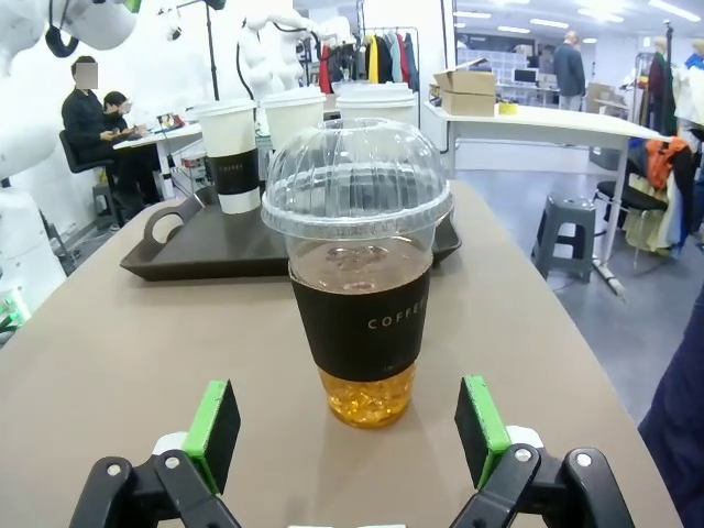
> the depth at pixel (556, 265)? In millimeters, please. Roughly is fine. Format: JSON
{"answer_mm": 2003}
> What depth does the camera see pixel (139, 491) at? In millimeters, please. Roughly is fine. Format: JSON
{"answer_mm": 80}
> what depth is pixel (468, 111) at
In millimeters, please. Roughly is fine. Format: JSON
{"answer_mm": 1445}
